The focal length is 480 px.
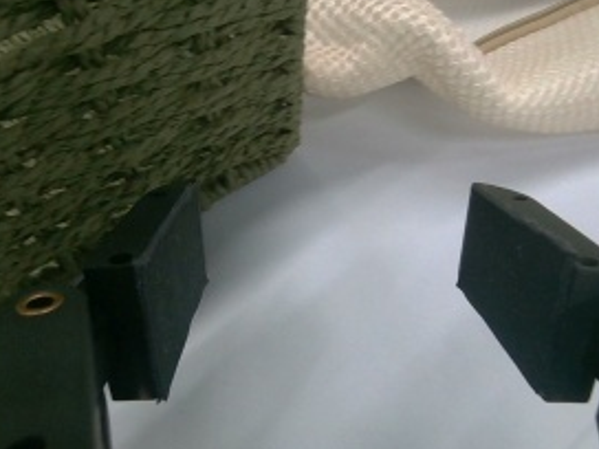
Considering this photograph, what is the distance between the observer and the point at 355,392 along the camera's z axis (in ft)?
0.416

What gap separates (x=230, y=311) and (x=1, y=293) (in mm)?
57

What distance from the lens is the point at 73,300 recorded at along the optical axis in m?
0.071

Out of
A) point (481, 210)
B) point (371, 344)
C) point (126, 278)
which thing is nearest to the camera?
point (126, 278)

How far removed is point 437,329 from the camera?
139 mm

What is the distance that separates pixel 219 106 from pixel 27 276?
6.2cm

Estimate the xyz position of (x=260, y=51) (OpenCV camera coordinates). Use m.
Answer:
(-0.010, -0.043, 0.120)

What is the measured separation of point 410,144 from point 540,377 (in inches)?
4.43

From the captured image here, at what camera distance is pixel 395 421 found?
0.405 feet

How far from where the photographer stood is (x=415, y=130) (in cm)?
18.2

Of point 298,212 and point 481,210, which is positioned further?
point 298,212

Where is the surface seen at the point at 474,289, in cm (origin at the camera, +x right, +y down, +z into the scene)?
(3.7, 1.4, 10.1)

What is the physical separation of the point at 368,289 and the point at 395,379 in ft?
0.090

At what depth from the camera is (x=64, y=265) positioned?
0.115m

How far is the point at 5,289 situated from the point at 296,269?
76mm

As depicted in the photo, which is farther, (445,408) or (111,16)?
(445,408)

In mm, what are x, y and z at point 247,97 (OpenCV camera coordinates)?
(-14, -34, 129)

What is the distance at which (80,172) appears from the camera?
0.109 m

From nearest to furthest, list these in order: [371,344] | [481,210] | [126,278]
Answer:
[126,278] < [481,210] < [371,344]

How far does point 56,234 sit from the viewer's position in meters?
0.118

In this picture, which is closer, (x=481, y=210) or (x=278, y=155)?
(x=481, y=210)

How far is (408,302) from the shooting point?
0.143 metres

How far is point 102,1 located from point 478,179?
0.440 feet
